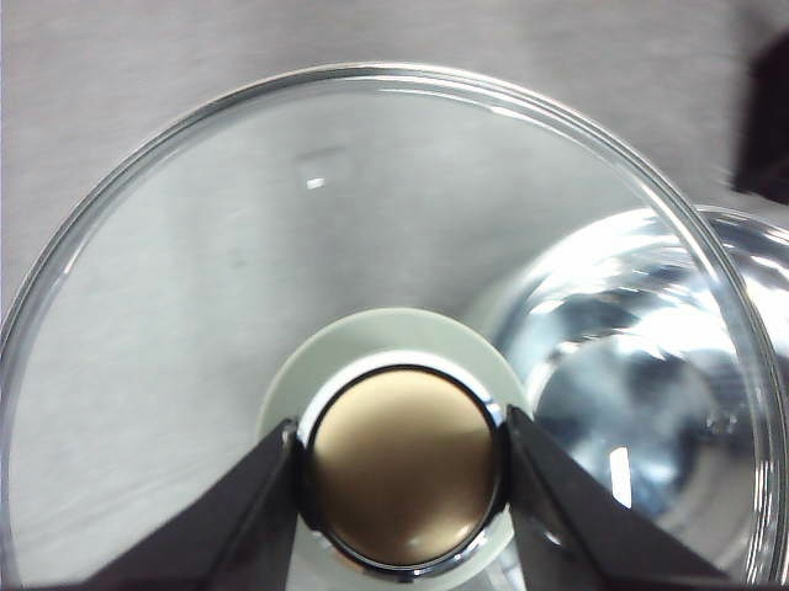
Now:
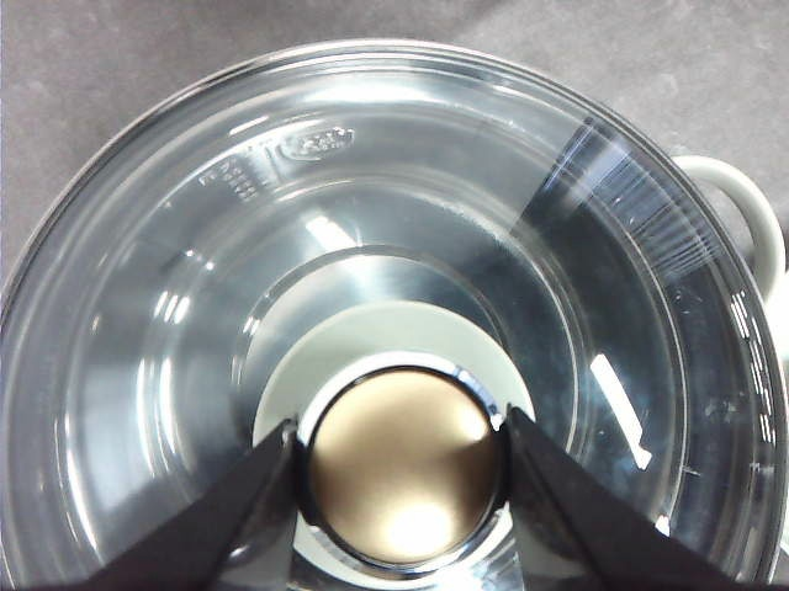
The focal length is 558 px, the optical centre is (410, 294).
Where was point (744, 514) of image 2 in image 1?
out of view
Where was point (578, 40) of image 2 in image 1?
out of view
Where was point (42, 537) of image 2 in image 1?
hidden
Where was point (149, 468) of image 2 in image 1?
hidden
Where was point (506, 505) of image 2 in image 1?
moved
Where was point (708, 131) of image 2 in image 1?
out of view
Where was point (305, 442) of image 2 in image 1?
moved
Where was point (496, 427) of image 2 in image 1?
moved
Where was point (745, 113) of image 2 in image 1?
out of view
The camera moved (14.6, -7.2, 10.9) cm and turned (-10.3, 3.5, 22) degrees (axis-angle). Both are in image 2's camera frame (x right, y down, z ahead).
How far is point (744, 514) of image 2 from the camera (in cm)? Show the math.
Match in image 1: out of view, so can't triangulate
Depth by eye ≈ 18.2 cm
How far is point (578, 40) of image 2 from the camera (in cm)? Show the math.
Match in image 1: out of view, so can't triangulate
Depth by eye ≈ 33.2 cm
